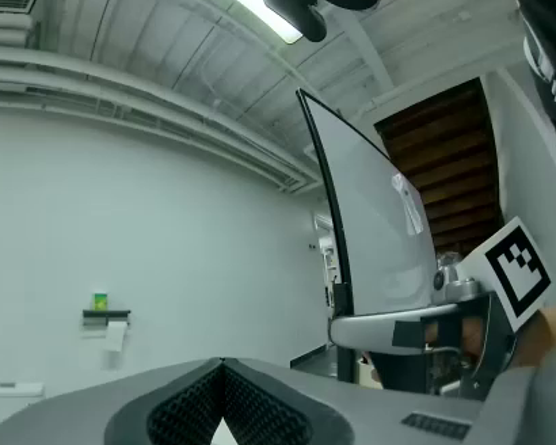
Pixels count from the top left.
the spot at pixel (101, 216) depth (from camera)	104.8 cm.
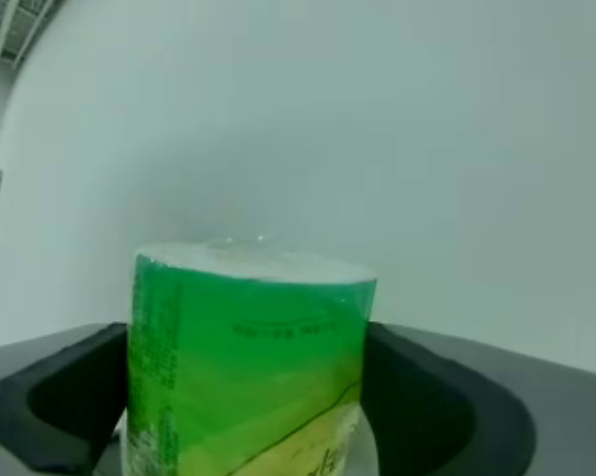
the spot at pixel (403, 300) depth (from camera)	14.3 cm.
